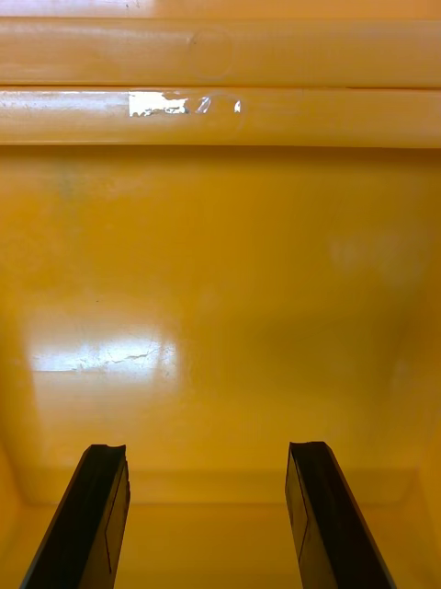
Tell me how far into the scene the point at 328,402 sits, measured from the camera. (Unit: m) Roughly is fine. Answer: about 0.23m
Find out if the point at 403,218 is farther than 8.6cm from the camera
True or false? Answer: true
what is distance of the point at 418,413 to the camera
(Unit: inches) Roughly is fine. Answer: about 9in
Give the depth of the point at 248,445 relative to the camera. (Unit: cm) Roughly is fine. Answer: about 25cm
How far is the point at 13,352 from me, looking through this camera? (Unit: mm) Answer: about 218mm
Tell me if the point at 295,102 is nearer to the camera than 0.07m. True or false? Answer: false
